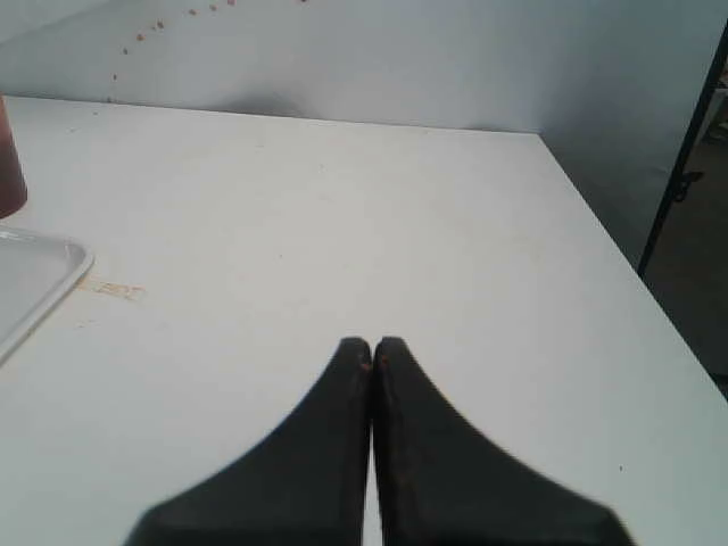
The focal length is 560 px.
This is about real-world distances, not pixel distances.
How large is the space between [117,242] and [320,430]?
41.4 cm

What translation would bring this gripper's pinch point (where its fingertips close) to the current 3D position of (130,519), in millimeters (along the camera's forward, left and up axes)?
(147, 111, -93)

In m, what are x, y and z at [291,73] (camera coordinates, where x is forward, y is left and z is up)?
(0.659, 0.083, 0.208)

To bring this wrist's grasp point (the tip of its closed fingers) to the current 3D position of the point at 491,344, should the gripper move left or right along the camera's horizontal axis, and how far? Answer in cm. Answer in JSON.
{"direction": "right", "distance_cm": 8.8}

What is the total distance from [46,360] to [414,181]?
1.209 ft

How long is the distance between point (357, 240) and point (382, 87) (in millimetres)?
269

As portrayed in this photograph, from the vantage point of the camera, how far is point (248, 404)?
1.079 feet

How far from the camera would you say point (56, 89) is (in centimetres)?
65.8

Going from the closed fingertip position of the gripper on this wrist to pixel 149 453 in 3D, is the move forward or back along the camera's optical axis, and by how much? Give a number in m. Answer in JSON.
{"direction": "forward", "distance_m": 0.177}

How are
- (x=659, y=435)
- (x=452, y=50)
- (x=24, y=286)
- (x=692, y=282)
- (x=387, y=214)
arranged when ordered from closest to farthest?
(x=659, y=435) < (x=24, y=286) < (x=387, y=214) < (x=452, y=50) < (x=692, y=282)

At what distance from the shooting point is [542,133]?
711 millimetres

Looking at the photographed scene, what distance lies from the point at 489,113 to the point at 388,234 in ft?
0.944

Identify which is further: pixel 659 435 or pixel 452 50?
pixel 452 50

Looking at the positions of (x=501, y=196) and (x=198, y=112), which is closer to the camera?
(x=501, y=196)

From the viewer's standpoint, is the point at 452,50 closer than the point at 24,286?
No

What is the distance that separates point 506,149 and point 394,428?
63.2cm

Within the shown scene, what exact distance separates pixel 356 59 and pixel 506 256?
1.024ft

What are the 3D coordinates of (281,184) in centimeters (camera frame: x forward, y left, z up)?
(54.9, 8.0, 6.5)

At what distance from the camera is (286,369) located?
354 mm

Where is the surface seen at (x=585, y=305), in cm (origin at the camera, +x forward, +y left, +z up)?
(43.7, -17.2, -4.2)

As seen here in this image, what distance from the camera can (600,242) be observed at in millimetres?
517

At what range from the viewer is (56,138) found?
58.1cm

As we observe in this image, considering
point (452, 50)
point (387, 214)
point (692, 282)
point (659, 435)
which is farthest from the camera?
point (692, 282)

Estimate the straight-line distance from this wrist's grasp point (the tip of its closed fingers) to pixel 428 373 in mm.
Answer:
250

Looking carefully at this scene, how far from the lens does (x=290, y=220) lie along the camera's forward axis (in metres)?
0.497

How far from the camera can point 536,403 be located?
0.351 meters

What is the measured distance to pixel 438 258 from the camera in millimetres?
470
